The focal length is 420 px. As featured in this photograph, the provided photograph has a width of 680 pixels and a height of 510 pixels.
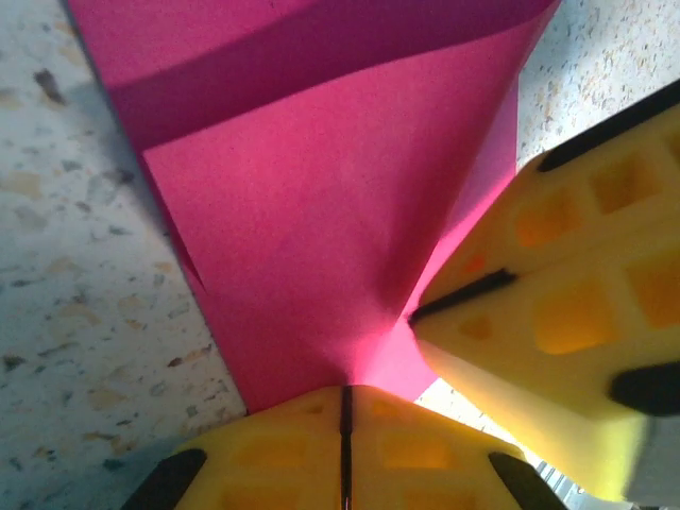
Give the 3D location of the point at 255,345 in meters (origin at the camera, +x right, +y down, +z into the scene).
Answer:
(-0.015, 0.016, 0.072)

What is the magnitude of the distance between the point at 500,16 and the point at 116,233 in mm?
85

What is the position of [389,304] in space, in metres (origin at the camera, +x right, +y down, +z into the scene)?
(0.011, 0.011, 0.090)

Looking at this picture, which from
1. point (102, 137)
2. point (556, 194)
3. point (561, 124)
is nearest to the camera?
point (102, 137)

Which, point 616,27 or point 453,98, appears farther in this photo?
point 616,27

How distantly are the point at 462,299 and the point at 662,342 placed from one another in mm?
29

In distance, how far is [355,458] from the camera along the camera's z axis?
0.060m

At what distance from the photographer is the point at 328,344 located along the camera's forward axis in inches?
3.25

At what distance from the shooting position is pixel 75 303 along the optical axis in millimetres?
53

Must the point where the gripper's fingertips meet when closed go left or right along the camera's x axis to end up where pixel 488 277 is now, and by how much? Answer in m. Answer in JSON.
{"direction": "right", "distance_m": 0.023}

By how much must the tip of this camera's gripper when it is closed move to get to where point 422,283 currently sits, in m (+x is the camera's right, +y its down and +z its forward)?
(0.019, -0.027, 0.007)

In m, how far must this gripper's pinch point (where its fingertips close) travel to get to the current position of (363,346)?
0.015

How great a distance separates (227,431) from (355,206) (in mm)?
44

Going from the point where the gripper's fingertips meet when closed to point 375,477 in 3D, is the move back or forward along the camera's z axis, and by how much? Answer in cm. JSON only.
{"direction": "back", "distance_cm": 3.7}

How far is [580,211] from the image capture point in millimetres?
65

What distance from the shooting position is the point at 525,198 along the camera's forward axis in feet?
0.243

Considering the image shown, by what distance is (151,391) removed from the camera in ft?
0.207

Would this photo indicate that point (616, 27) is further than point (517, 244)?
Yes

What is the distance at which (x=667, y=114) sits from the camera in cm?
6.3

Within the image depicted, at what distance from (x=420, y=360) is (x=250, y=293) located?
0.196ft

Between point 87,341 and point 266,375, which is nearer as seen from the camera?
point 87,341

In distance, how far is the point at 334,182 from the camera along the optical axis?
0.070 meters

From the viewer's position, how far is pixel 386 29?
0.228ft

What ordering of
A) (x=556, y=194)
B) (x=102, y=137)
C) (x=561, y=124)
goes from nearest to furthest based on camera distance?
(x=102, y=137) < (x=556, y=194) < (x=561, y=124)

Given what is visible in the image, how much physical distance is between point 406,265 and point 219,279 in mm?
41

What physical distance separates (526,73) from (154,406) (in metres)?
0.114

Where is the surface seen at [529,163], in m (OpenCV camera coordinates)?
(0.036, -0.017, 0.079)
